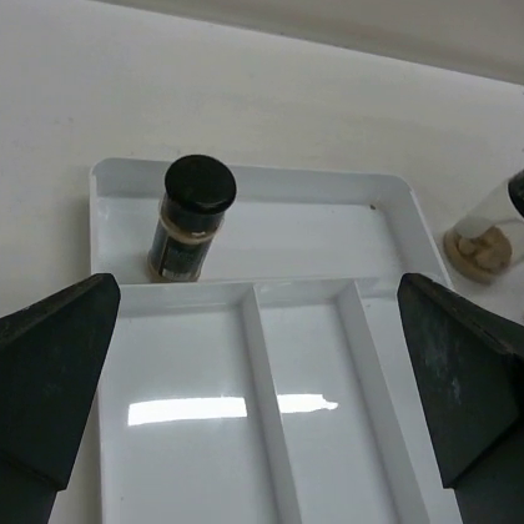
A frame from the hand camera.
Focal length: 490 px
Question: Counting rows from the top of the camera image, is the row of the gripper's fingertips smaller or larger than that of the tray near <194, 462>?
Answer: Smaller.

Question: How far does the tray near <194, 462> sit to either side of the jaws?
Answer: 0.042 metres left.

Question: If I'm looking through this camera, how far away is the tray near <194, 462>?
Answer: Approx. 0.290 metres.

